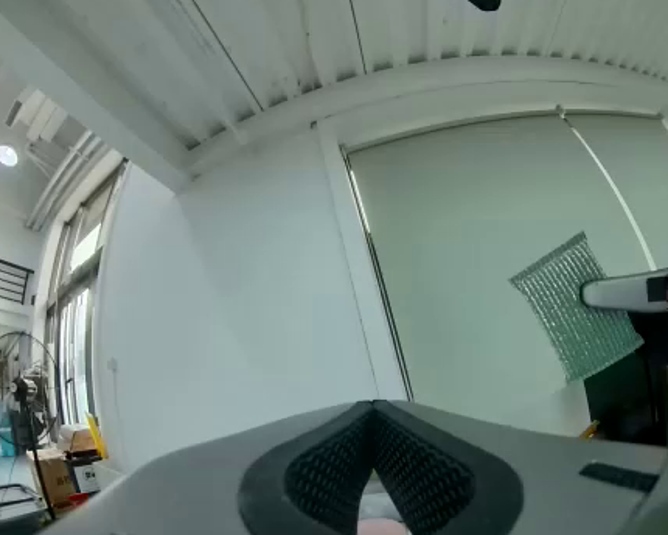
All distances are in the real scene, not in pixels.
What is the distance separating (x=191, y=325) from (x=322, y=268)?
0.797m

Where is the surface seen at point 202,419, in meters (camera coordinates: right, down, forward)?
(-0.697, 0.754, 0.998)

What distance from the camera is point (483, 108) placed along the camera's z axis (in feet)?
3.927

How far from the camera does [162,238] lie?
4.819ft

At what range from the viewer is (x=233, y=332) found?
3.573 feet

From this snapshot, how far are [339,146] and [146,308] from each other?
1565mm

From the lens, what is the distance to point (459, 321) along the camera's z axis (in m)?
0.993

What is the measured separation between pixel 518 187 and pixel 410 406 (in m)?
1.515

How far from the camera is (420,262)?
1.132 m

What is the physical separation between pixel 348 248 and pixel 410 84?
42.30 inches

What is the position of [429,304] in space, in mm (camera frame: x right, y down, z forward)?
(460, 173, 1059)

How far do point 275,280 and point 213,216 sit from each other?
639mm

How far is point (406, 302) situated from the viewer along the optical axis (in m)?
1.093

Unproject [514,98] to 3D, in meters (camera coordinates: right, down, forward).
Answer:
(1.158, -1.178, 1.128)

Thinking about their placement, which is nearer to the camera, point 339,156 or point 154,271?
point 339,156

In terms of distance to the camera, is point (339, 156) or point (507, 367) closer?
point (507, 367)

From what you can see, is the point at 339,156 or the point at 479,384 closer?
the point at 479,384

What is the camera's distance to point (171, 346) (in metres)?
1.185

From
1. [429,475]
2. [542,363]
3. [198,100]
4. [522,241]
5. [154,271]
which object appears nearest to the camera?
[429,475]

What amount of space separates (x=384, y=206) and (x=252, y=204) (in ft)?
2.427

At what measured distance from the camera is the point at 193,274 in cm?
127.8

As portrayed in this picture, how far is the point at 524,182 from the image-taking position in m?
1.077

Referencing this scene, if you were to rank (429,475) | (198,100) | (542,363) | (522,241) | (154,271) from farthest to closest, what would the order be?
1. (154,271)
2. (198,100)
3. (522,241)
4. (542,363)
5. (429,475)
